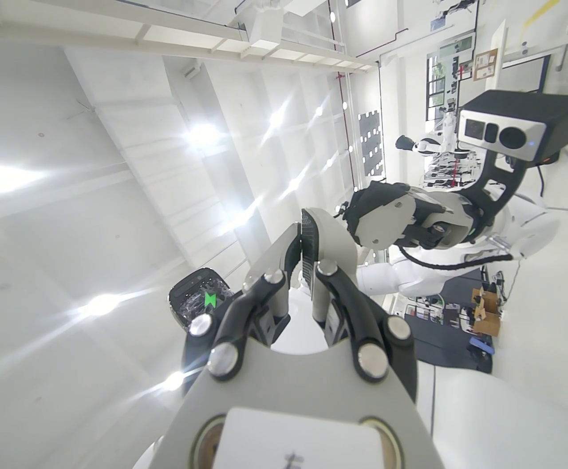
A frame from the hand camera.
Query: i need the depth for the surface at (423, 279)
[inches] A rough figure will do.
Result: About 19 in.
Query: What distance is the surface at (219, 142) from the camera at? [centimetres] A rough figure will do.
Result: Somewhere near 318 cm.
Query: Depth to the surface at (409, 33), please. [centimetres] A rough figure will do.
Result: Around 477 cm.
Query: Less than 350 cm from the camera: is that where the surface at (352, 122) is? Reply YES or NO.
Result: NO
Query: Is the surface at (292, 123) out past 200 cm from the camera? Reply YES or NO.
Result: YES
